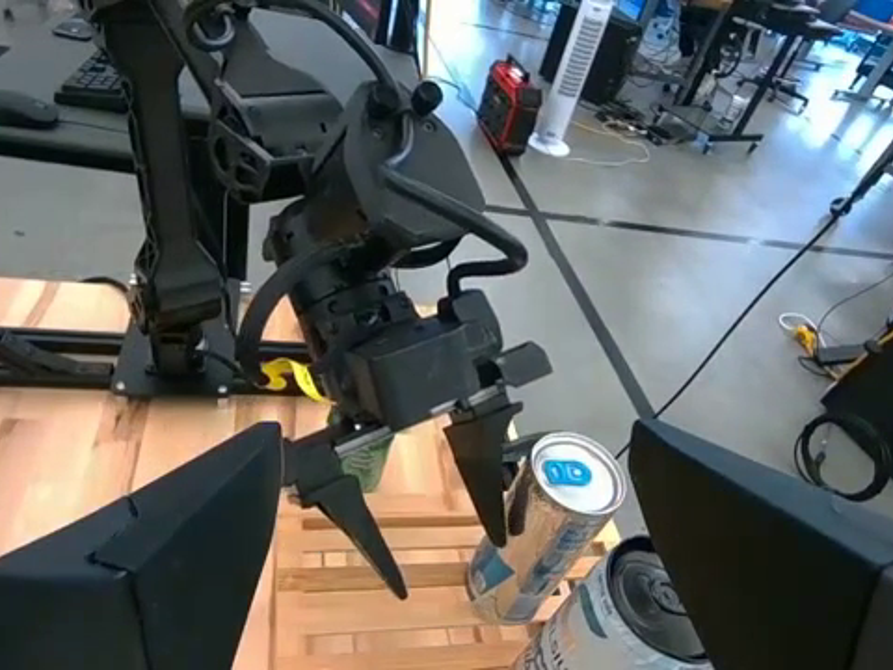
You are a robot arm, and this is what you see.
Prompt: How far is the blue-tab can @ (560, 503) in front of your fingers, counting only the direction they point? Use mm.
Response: Projected onto the approach axis, the distance from the fingertips to the blue-tab can @ (560, 503) comes to 159 mm.

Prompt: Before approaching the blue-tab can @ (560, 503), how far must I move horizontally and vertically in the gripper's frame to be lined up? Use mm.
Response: In the gripper's own frame, pointing the fingers straight at the blue-tab can @ (560, 503) calls for a shift of 67 mm to the right and 129 mm down.

